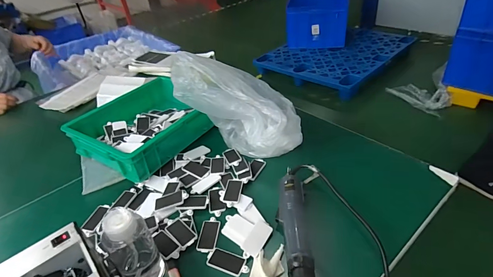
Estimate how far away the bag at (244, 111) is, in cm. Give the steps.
Opposite edges: (171, 56), (294, 148)
True size ≈ 35.1 cm
Apparent size = √((294 - 171)² + (148 - 56)²) = 154 px
Focal length ≈ 300 px
Depth = focal length × true size / apparent size = 300 × 35.1 / 154 = 68.4 cm
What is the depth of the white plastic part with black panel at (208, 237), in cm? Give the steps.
Opposite edges: (213, 217), (204, 252)
True size ≈ 6.6 cm
Apparent size = √((213 - 204)² + (252 - 217)²) = 36 px
Depth = focal length × true size / apparent size = 300 × 6.6 / 36 = 55.0 cm
